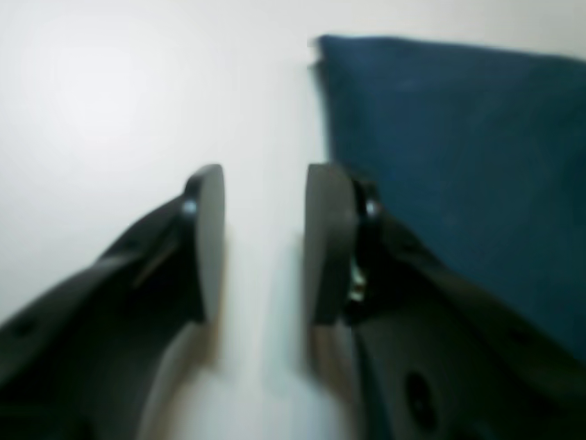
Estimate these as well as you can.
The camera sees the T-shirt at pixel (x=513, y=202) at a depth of 6.8 inches.
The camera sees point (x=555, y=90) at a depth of 7.7 inches.
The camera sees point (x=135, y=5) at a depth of 5.7 inches.
